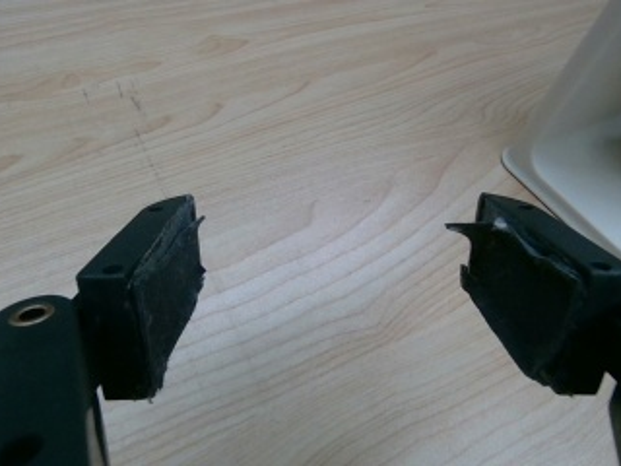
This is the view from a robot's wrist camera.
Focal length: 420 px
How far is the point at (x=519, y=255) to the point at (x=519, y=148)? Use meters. Around 0.191 metres.
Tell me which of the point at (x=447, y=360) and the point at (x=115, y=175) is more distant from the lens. The point at (x=115, y=175) is more distant.
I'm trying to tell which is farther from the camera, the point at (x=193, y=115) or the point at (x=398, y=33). My answer is the point at (x=398, y=33).
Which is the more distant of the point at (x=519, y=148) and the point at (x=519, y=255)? The point at (x=519, y=148), it's more distant.
